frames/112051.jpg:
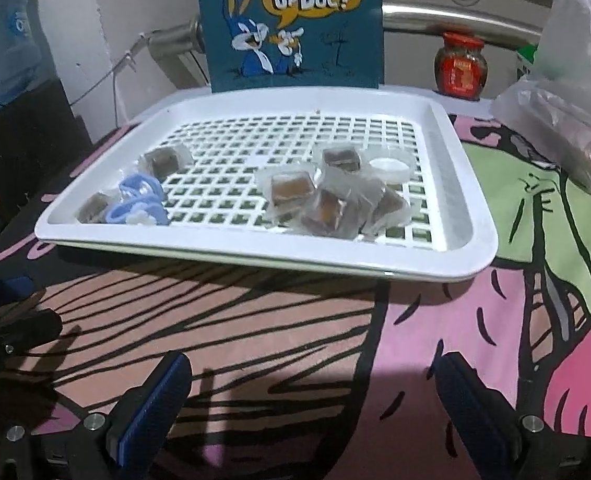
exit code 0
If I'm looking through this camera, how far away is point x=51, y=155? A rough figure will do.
Seen from the camera, point x=51, y=155 lies at a depth of 17 inches.
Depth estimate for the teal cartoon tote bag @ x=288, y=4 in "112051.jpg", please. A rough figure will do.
The camera sees the teal cartoon tote bag @ x=288, y=4 in "112051.jpg" at a depth of 14 inches.
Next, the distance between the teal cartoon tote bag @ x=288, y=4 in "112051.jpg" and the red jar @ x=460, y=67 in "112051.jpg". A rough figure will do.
The actual distance between the teal cartoon tote bag @ x=288, y=4 in "112051.jpg" and the red jar @ x=460, y=67 in "112051.jpg" is close to 10 inches.
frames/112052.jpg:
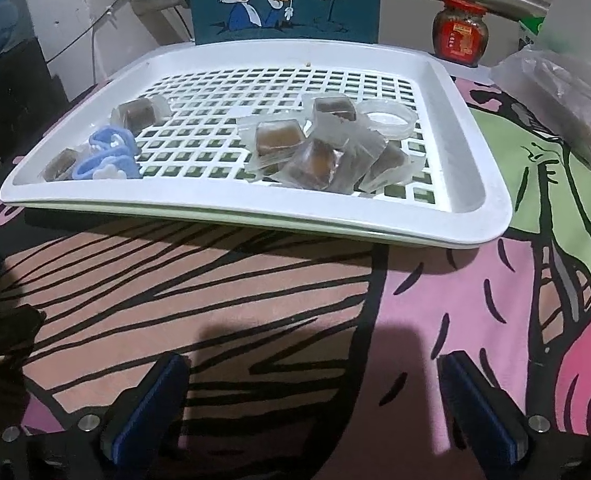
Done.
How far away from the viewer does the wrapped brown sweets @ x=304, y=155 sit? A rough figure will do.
From the viewpoint of this photo, the wrapped brown sweets @ x=304, y=155 are 5 inches away.
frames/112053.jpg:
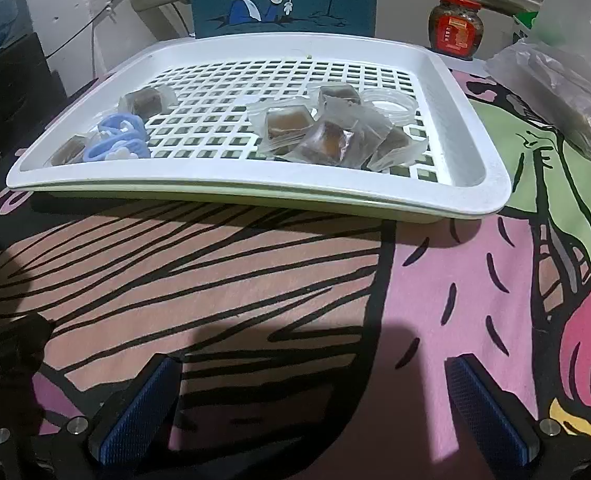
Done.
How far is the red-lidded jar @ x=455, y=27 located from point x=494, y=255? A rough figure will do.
As the crow flies, the red-lidded jar @ x=455, y=27 to point x=494, y=255 is 16 inches.
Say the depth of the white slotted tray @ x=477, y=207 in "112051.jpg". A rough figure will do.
The depth of the white slotted tray @ x=477, y=207 in "112051.jpg" is 6 inches.
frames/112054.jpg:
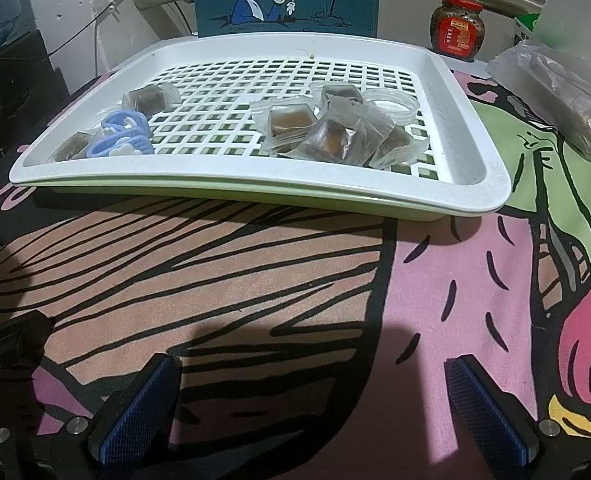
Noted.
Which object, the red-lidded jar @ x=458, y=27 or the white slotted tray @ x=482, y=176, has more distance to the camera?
Given the red-lidded jar @ x=458, y=27 and the white slotted tray @ x=482, y=176, the farther one from the lens is the red-lidded jar.
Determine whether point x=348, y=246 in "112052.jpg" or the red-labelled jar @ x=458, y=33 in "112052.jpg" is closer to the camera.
Comparing how far point x=348, y=246 in "112052.jpg" and the red-labelled jar @ x=458, y=33 in "112052.jpg" are from the camera, the nearer is point x=348, y=246 in "112052.jpg".
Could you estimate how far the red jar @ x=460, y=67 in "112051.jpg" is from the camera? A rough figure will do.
From where the picture was taken, the red jar @ x=460, y=67 in "112051.jpg" is about 15 inches away.
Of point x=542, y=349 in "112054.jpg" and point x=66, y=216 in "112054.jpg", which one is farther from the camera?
Ranking point x=66, y=216 in "112054.jpg" and point x=542, y=349 in "112054.jpg" by depth, the farther comes out as point x=66, y=216 in "112054.jpg".
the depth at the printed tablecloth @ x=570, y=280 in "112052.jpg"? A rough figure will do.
The distance between the camera and the printed tablecloth @ x=570, y=280 in "112052.jpg" comes out to 5 inches.
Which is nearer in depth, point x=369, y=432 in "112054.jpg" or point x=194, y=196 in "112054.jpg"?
Of point x=369, y=432 in "112054.jpg" and point x=194, y=196 in "112054.jpg", the one in front from the camera's view is point x=369, y=432 in "112054.jpg".
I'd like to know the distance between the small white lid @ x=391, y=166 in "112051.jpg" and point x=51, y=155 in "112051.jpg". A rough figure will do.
The distance of the small white lid @ x=391, y=166 in "112051.jpg" from point x=51, y=155 in "112051.jpg" is about 21 inches.
